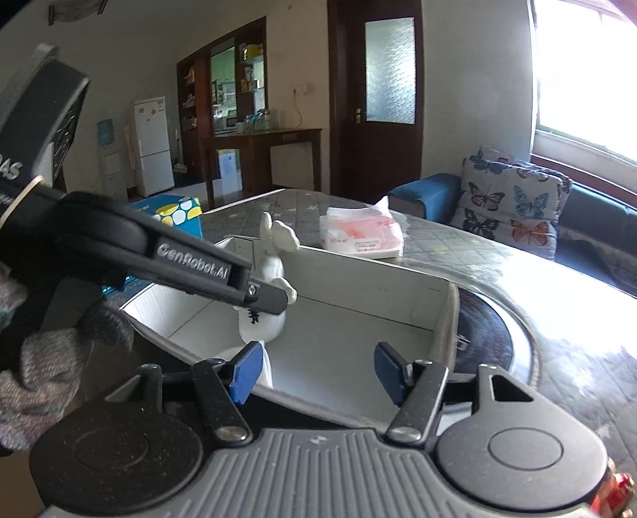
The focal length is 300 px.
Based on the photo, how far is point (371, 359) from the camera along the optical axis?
28.0 centimetres

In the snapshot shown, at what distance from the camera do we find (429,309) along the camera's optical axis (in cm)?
29.9

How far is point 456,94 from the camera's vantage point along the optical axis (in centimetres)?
151.1

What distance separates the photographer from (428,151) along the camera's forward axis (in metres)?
1.830

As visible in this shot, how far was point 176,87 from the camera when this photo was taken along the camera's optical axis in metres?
3.463

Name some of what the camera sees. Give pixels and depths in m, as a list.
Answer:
- rabbit (264, 328): 0.274 m
- round dark plate (489, 339): 0.302 m
- box (399, 303): 0.314 m

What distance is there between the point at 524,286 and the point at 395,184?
2.018 metres

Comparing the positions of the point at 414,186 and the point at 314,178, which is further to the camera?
the point at 314,178

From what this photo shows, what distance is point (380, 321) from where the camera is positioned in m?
0.329

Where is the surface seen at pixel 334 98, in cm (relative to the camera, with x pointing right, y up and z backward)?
(12.5, 149.7, -212.4)

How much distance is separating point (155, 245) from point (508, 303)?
42.3 cm

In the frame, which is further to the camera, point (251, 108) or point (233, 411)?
point (251, 108)

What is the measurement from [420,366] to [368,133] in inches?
99.03

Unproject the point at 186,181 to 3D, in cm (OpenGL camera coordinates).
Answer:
(-194.6, 141.4, -383.0)

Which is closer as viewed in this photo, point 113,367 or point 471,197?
point 113,367

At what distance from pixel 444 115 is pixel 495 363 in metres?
1.928

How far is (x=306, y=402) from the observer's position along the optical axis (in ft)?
0.538

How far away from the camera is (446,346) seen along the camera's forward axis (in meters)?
0.204
